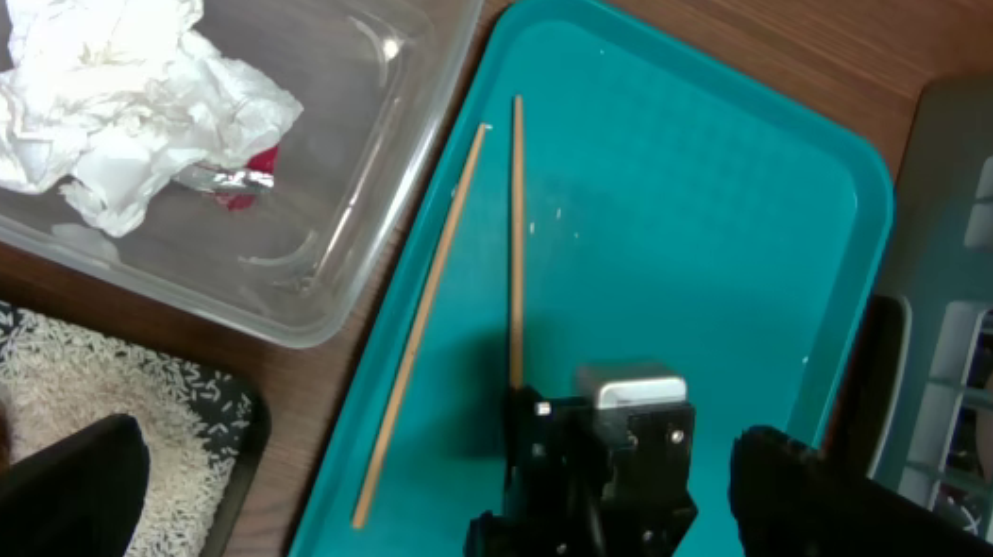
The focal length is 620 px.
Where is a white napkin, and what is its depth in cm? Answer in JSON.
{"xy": [123, 104], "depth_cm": 27.2}
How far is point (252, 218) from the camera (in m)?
0.33
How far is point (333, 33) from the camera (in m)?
0.34
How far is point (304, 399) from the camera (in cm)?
34.2
